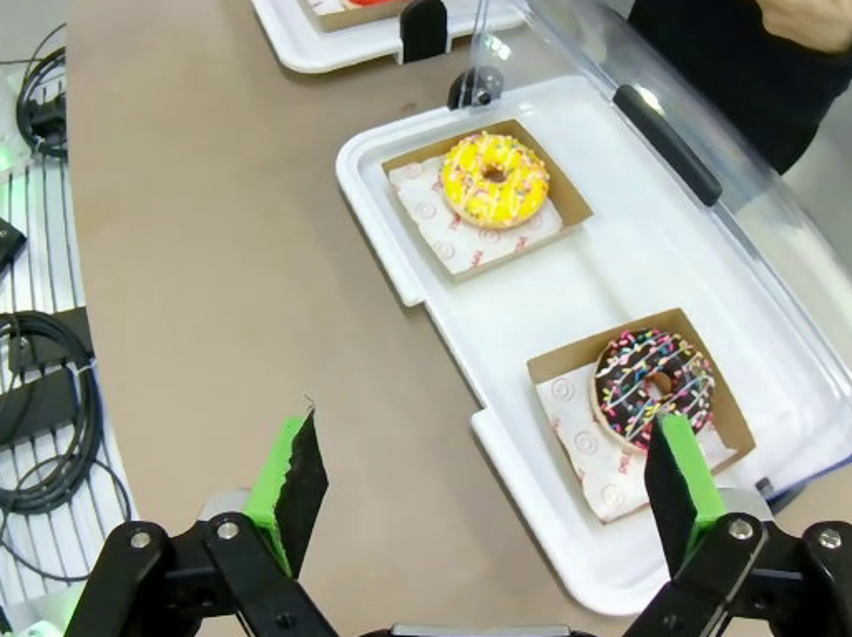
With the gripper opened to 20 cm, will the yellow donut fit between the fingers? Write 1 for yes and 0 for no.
1
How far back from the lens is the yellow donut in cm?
51.4
